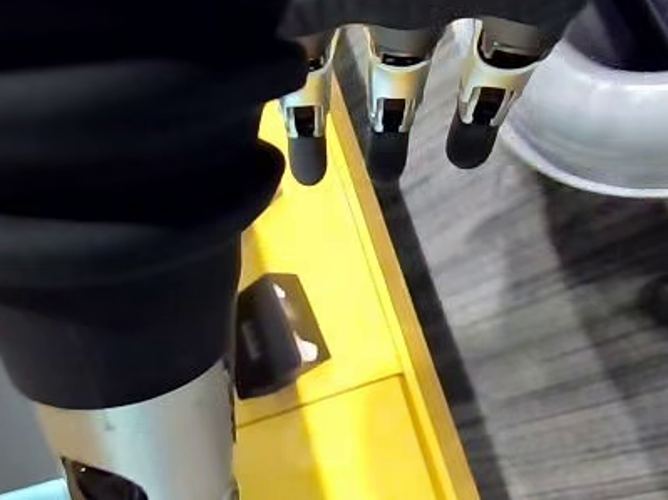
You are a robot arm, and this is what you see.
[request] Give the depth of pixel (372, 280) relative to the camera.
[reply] around 51.1 cm
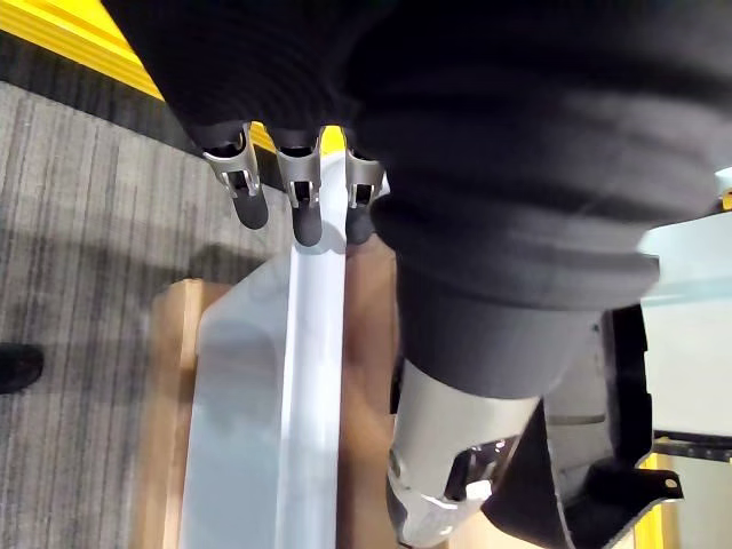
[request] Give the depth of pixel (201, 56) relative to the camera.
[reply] around 6.8 cm
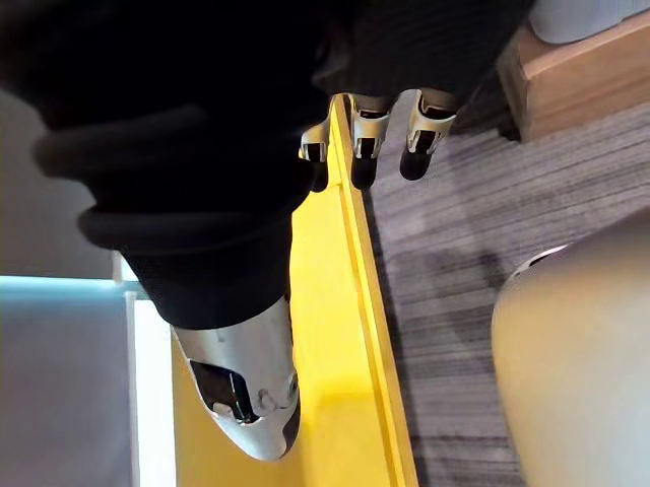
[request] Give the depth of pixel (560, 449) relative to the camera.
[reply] around 8.4 cm
